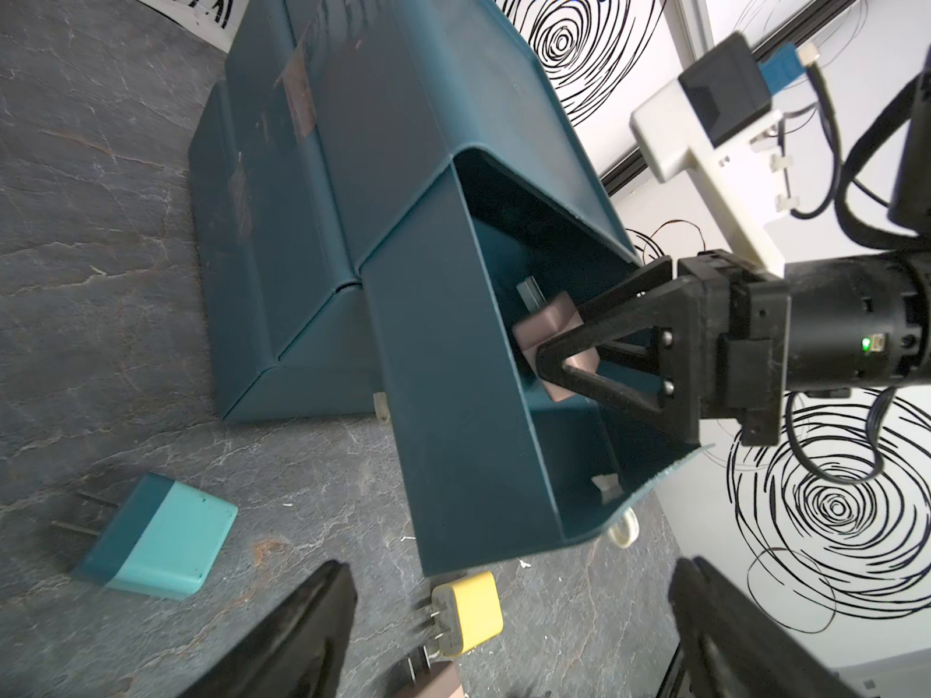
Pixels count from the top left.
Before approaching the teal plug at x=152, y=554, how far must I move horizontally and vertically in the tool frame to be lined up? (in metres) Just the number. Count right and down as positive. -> -0.158, 0.063
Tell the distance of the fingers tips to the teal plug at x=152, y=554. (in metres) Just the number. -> 0.178
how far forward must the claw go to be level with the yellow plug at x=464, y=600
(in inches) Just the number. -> 4.4
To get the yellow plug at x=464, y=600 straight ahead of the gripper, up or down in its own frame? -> down
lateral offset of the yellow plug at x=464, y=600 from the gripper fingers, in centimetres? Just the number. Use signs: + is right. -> -3.4
